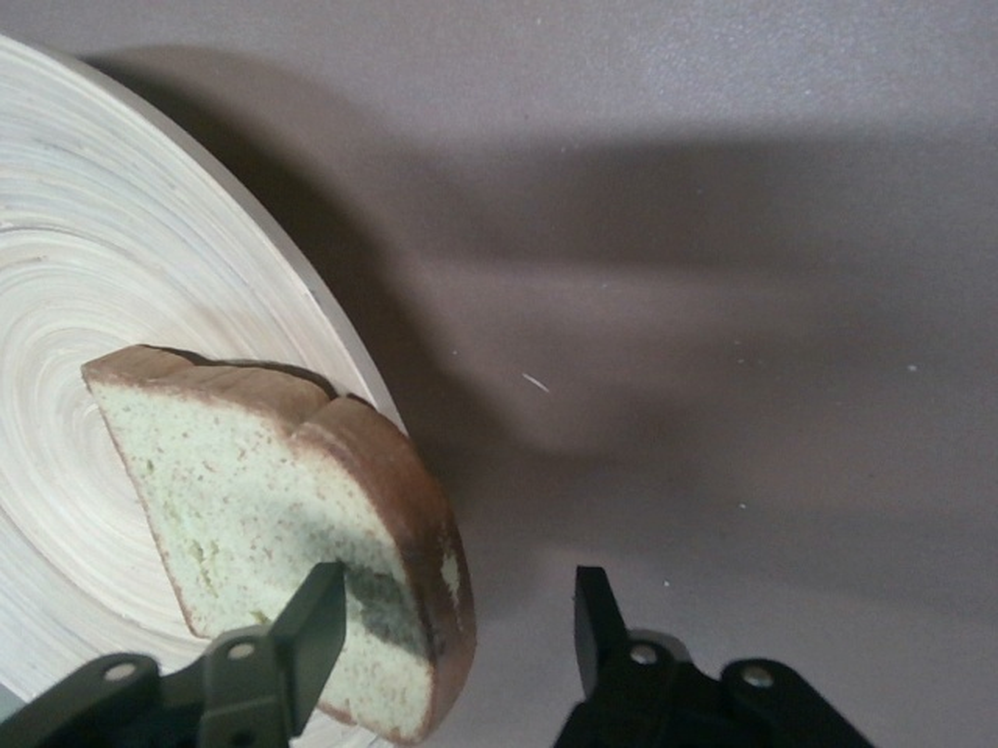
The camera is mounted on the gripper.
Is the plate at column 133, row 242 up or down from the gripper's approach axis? It's up.
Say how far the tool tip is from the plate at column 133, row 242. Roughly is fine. The gap is 148 millimetres.
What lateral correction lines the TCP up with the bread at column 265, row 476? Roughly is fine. Maybe 54 millimetres left.
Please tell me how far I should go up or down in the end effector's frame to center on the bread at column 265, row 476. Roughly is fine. Go 32 millimetres up.
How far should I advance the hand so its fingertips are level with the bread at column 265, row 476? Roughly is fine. Around 6 millimetres forward.
